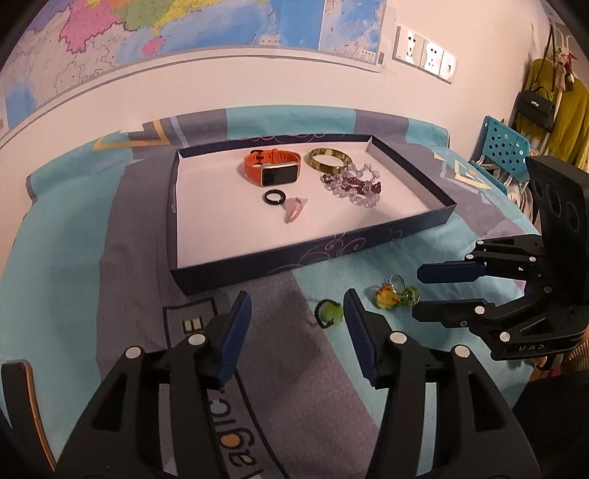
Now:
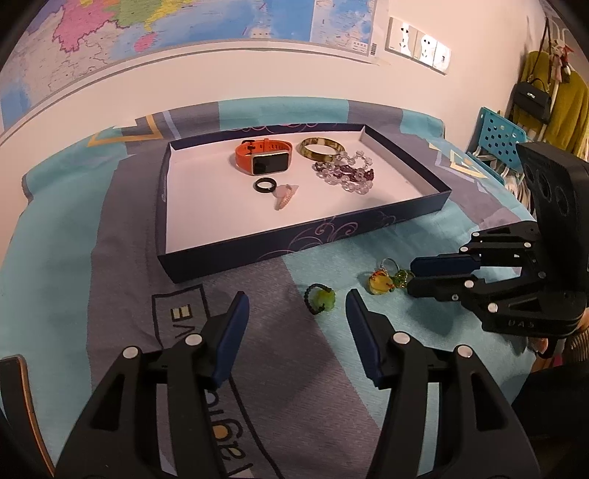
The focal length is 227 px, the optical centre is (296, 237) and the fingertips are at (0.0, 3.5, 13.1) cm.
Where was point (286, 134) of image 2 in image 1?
[294, 144]
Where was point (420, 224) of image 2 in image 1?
[425, 238]
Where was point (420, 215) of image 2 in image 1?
[425, 228]
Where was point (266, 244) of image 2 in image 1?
[277, 259]
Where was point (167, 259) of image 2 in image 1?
[180, 273]
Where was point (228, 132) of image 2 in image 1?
[237, 141]
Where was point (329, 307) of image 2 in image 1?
[338, 321]
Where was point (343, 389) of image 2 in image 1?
[349, 399]
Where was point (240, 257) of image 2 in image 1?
[251, 270]
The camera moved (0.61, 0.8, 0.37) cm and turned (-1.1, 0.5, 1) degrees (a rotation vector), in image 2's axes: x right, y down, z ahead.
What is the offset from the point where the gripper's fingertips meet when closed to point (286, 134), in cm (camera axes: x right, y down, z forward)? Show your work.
In image 1: (294, 144)
Lens distortion: small
With the camera's turn undone = (294, 144) rotated by (1.1, -0.5, -1) degrees = (290, 139)
Disparity in y = 139 - 134 = 5 px, too small to triangulate
Depth by eye ≈ 29.2 cm
Right of the camera ≈ -1.4 cm
Down from the camera ≈ -14.3 cm
From the fingertips = (right, down, depth) - fingertips = (-1.4, -14.3, 29.2) - (0.0, 3.5, 13.1) = (-1.4, -17.8, 16.1) cm
Would the fingertips close on that exact spot? no
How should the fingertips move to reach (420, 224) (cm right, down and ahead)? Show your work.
In image 1: (425, 238)
Lens distortion: too large to triangulate
Depth by eye ≈ 21.9 cm
Right of the camera ≈ 13.4 cm
Down from the camera ≈ -1.4 cm
From the fingertips = (right, down, depth) - fingertips = (13.4, -1.4, 21.9) - (0.0, 3.5, 13.1) = (13.4, -4.9, 8.8) cm
Would the fingertips close on that exact spot? no
